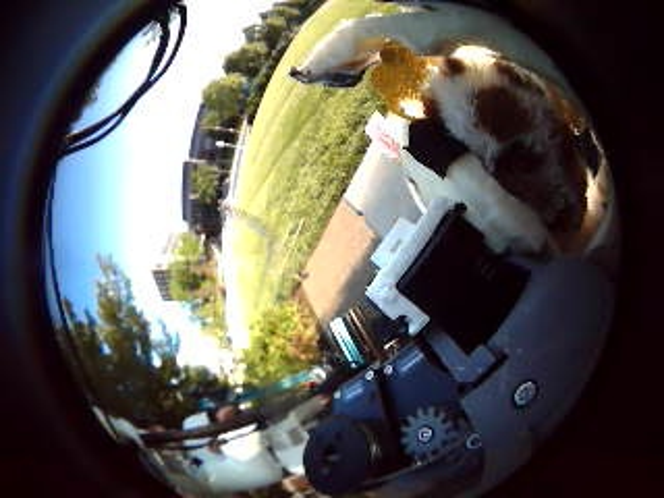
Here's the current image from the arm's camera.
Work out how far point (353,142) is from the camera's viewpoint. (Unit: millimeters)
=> Approximately 1358 mm.
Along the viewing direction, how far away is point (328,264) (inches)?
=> Approximately 68.7 in.
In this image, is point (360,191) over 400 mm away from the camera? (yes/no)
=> Yes.
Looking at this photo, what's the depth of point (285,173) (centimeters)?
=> Approximately 280.3 cm.
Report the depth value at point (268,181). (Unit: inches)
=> Approximately 144.9 in.
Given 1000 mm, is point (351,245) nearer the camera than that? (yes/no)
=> No.
